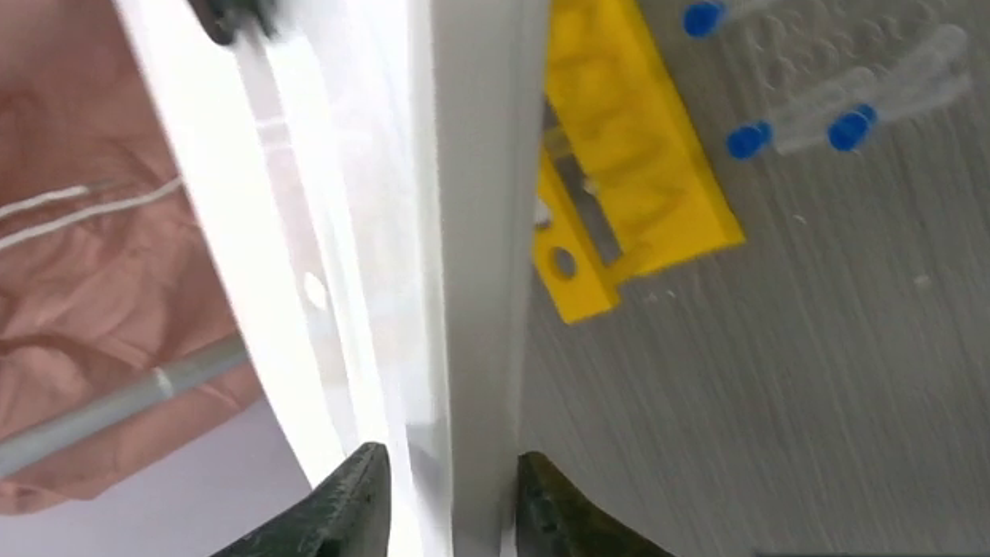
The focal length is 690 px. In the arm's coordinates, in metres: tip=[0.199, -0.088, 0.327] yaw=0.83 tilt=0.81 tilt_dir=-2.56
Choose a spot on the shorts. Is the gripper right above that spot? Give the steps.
Shorts: at (27, 296)
Where the gripper would land: (935, 115)
Offset right in the picture ≈ -0.406 m
Offset up in the picture ≈ -0.142 m
Picture right, in the arm's axes = (cos(yaw), sin(yaw)) = (cos(0.83), sin(0.83)) = (0.675, 0.738)
Picture up, in the arm's axes = (-sin(yaw), cos(yaw)) = (-0.738, 0.675)
Move = offset right × picture right + offset up × picture up = -0.406 × (0.675, 0.738) + (-0.142) × (-0.738, 0.675) = (-0.169, -0.395) m
Goal = tip + move = (0.199, -0.088) + (-0.169, -0.395) = (0.030, -0.483) m
Distance to move = √((-0.169)² + (-0.395)²) = 0.430 m
Lined up (within 0.02 m)? 0.430 ≥ 0.02, so no
